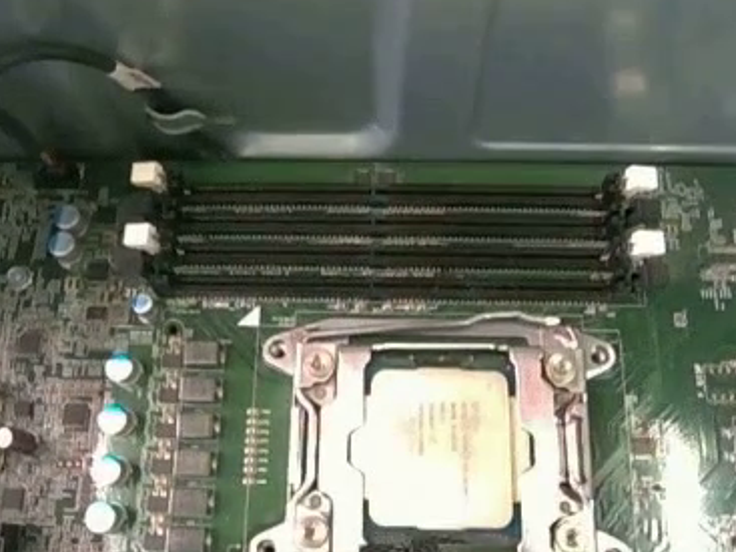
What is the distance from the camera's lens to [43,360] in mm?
235

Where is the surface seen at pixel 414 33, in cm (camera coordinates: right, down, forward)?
(1.1, -6.0, 19.6)

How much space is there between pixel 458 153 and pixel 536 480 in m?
0.102

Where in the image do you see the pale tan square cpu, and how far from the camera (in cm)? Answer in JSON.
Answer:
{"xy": [442, 440], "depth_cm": 21.9}

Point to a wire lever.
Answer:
[404, 320]

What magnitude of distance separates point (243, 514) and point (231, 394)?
0.111 feet

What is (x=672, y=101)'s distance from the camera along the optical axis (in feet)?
0.731

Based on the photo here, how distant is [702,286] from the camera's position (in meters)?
0.241

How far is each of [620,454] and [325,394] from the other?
85mm

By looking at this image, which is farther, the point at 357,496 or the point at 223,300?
the point at 223,300

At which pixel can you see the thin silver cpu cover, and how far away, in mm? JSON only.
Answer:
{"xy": [560, 380], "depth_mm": 225}

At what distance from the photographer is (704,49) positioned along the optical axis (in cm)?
20.0

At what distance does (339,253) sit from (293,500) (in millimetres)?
73

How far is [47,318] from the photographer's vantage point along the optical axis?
0.239 m

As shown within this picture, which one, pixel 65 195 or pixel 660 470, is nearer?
pixel 660 470

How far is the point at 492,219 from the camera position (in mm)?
245

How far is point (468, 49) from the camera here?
0.663 feet

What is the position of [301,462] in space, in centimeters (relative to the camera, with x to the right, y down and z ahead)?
(-1.8, 5.2, 22.2)

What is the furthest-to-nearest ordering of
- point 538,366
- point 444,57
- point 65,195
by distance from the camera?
point 65,195 > point 538,366 > point 444,57

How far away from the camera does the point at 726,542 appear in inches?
8.55
